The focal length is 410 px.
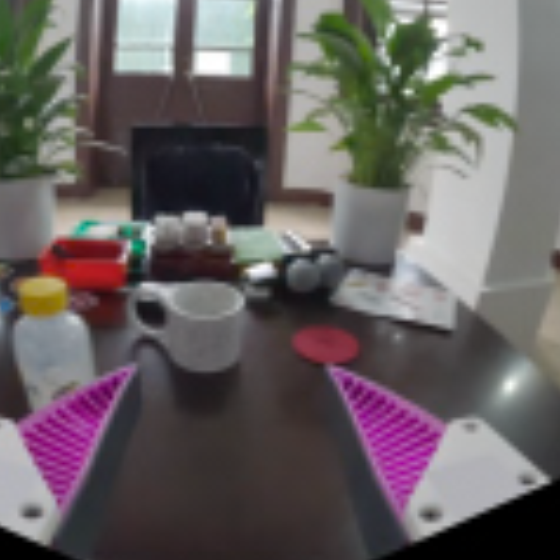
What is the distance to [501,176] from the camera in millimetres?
1252

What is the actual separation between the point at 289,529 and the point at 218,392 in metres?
0.194

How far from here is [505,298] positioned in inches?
55.98

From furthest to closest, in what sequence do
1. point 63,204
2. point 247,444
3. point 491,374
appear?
1. point 63,204
2. point 491,374
3. point 247,444

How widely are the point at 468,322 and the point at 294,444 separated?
392 millimetres

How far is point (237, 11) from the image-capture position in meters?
3.110

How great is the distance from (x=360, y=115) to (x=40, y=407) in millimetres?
721

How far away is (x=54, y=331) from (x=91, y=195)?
3.556 m

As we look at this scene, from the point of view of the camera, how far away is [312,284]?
2.183ft

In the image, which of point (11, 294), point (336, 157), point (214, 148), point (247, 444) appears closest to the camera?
point (247, 444)

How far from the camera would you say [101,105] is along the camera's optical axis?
3.265 meters

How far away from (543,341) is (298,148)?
2573mm

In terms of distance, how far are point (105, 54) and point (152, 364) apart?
3592mm

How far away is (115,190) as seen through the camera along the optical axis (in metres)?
3.612

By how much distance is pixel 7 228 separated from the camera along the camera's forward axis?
62.7cm

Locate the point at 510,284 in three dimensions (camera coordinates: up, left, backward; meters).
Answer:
(-0.055, -0.904, -1.427)

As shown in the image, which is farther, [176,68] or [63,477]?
[176,68]

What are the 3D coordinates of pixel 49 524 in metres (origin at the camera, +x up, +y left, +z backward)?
(-0.053, 0.044, -0.063)

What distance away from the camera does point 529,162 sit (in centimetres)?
122.8

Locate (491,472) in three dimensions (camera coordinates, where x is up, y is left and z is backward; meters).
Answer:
(-0.049, -0.053, -0.081)

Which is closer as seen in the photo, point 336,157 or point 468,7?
point 468,7

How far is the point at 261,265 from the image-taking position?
27.11 inches

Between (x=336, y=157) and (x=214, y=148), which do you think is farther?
(x=336, y=157)
